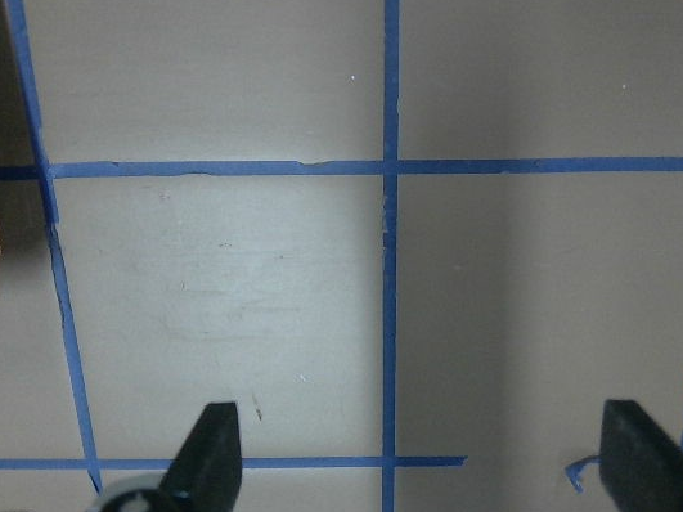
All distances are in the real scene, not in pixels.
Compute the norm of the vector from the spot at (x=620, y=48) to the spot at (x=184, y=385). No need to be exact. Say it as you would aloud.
three hundred ninety-five millimetres

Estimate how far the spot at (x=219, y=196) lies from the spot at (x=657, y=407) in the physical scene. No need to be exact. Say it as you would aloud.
three hundred seventy-four millimetres

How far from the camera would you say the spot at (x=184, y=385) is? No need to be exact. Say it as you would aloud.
four hundred seventy-three millimetres

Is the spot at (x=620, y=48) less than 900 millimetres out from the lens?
yes

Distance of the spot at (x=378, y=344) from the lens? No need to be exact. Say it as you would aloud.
four hundred fifty-five millimetres

